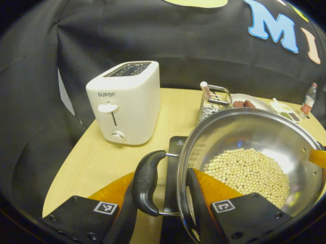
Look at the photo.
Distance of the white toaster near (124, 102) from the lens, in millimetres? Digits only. 212
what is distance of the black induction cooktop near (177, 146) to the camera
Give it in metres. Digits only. 0.243
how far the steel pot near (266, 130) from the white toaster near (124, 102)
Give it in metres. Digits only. 0.285
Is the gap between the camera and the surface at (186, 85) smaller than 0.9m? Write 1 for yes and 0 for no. 1
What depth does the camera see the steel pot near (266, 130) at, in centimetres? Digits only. 19.7
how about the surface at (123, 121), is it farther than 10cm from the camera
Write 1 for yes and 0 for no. 1
